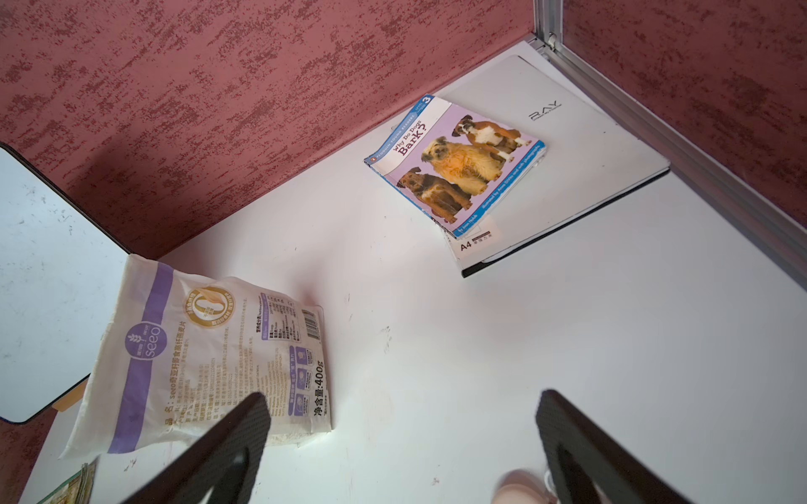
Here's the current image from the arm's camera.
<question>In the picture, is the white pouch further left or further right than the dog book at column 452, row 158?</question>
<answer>left</answer>
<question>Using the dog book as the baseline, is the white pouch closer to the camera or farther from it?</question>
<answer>closer</answer>
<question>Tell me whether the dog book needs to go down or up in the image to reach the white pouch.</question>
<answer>down</answer>
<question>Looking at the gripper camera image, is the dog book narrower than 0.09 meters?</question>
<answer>no</answer>
